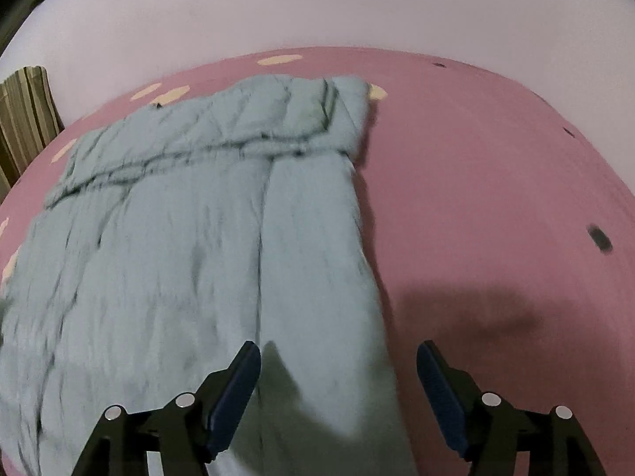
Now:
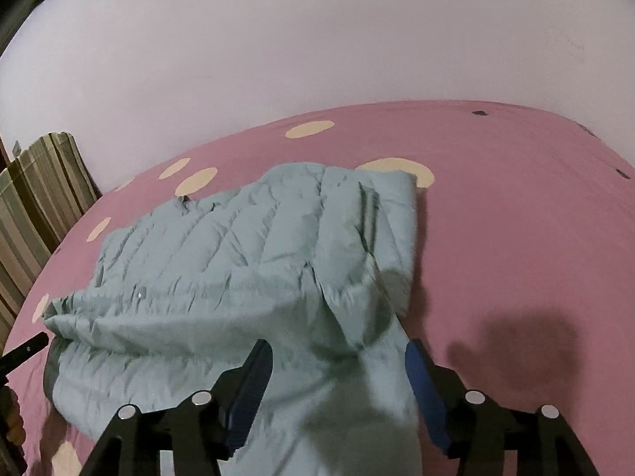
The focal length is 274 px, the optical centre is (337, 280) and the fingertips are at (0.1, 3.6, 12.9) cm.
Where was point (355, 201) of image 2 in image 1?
[320, 86]
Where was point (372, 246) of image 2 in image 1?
[331, 115]
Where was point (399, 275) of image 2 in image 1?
[352, 134]
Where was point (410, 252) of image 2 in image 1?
[361, 124]
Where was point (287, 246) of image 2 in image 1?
[259, 117]
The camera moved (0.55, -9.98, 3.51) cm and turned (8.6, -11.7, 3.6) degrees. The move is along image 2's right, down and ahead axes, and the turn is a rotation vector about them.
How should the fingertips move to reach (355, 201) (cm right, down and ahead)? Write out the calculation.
Same point in image 1: (320, 86)
Lens distortion: too large to triangulate
Depth: about 23.9 cm
Right of the camera: about 1.7 cm
Down from the camera: about -7.0 cm
From the fingertips = (right, down, depth) - fingertips = (1.7, -7.0, 23.9) - (0.1, 3.6, 12.9) = (1.6, -10.6, 11.0) cm
Between the fingers? no
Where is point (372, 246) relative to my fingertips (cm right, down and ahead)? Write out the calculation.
Same point in image 1: (331, 115)
Lens distortion: too large to triangulate
Depth: about 22.6 cm
Right of the camera = (x - centre x) * depth / focal length = (372 - 337) * 22.6 / 274 = 2.9 cm
Down from the camera = (y - centre y) * depth / focal length = (246 - 280) * 22.6 / 274 = -2.8 cm
From the fingertips = (right, down, depth) - fingertips = (2.9, -2.8, 22.6) - (0.1, 3.6, 12.9) = (2.8, -6.4, 9.7) cm
Between the fingers? no
